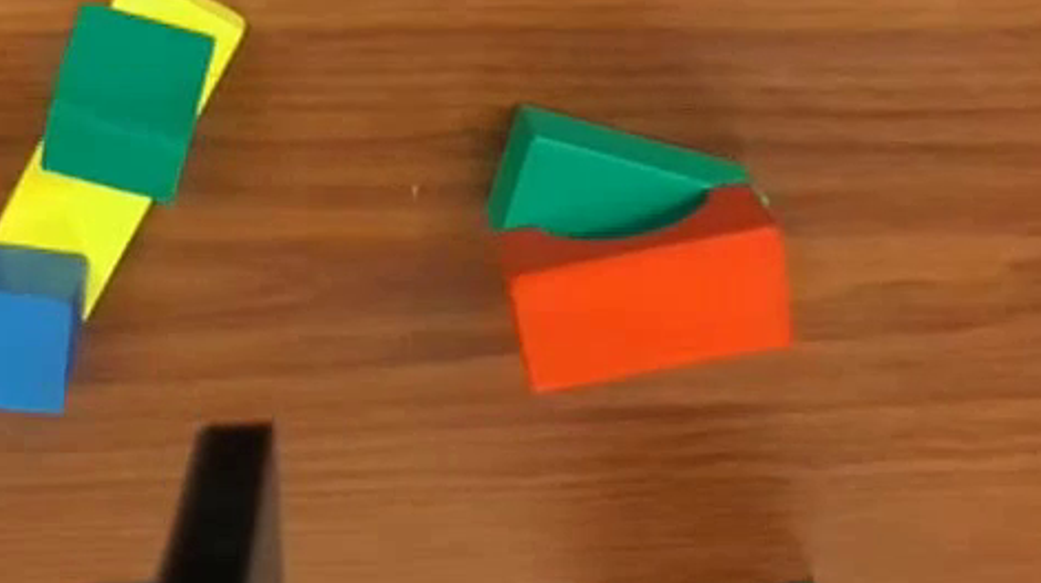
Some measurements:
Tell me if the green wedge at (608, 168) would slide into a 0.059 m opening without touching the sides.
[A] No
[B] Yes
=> [B]
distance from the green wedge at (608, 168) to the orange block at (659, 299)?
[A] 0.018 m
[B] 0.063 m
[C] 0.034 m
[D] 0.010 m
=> [C]
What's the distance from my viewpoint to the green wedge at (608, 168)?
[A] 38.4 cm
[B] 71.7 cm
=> [A]
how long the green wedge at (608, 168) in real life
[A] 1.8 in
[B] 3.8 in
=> [A]
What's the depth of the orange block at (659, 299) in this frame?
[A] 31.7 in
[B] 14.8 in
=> [B]
